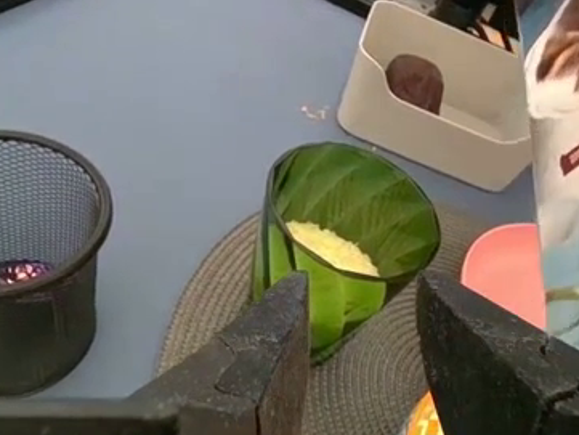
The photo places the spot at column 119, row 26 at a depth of 50.0 centimeters.
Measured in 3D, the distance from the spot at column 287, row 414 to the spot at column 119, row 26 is 49.8 centimeters.
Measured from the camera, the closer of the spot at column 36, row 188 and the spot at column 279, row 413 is the spot at column 279, row 413.
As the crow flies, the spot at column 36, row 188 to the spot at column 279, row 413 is 22.3 centimeters.
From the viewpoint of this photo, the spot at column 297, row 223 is 30.7 centimeters away.
